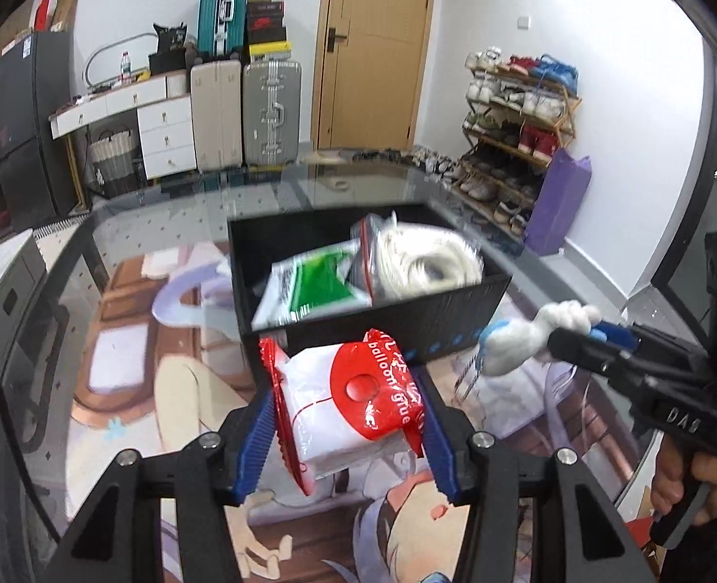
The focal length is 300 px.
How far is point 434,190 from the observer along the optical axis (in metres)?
0.563

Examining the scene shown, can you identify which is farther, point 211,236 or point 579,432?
point 211,236

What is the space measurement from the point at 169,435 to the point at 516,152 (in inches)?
67.59

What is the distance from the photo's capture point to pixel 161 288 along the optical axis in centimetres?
24.3

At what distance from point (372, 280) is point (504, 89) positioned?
1.769 meters

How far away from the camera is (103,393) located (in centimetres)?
15.0

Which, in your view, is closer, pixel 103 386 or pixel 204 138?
pixel 103 386

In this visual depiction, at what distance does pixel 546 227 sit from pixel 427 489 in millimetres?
1496

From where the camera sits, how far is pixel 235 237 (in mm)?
210

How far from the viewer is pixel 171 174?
1.523 metres

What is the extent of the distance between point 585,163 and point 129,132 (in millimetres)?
2567

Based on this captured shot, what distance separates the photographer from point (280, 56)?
54.07 inches

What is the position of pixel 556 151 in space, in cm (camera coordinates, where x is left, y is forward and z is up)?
(-95.7, 108.6, 68.7)

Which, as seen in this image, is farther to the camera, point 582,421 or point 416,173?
point 416,173

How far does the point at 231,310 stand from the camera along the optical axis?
0.235m

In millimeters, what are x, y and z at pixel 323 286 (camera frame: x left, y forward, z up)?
(20, 169, 3)

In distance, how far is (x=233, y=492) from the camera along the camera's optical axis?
57 mm
